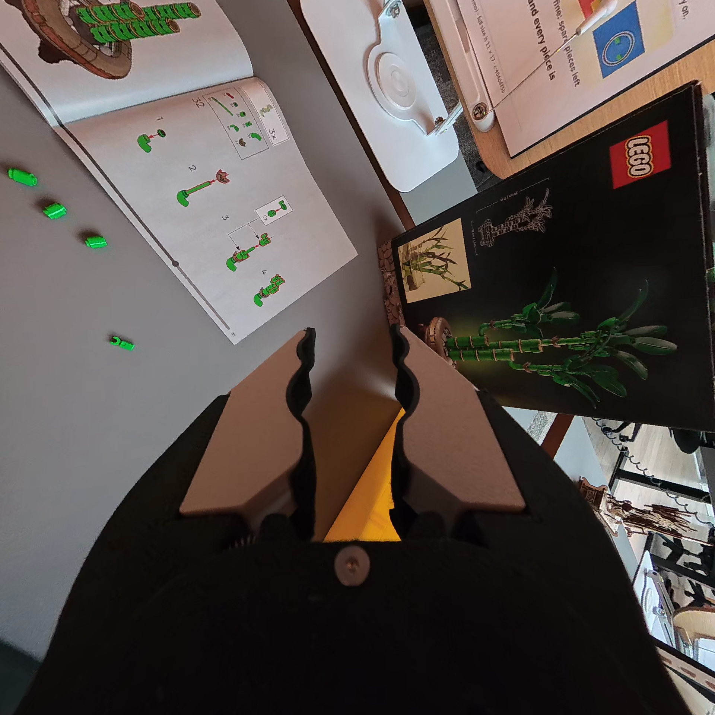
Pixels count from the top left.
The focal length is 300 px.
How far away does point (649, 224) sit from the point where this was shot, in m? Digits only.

0.177

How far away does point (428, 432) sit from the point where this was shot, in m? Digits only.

0.080

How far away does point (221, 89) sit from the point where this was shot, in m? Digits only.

0.268

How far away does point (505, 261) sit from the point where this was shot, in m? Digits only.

0.248

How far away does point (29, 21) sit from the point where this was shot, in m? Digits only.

0.203

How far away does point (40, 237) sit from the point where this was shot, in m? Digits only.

0.209

